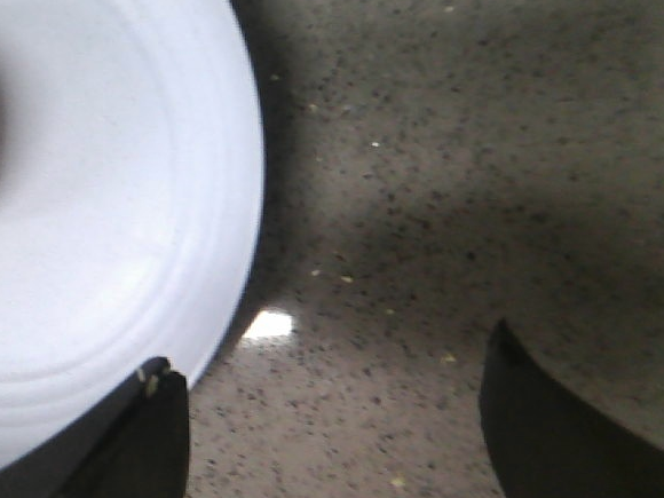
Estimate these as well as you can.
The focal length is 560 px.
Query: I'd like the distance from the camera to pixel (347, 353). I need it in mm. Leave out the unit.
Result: 199
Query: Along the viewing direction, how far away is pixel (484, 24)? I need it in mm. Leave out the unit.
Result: 188
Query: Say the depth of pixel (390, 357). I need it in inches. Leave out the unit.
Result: 7.8
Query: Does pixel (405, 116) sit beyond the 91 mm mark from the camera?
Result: yes
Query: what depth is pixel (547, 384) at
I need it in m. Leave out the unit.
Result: 0.097
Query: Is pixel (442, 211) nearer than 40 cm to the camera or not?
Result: yes
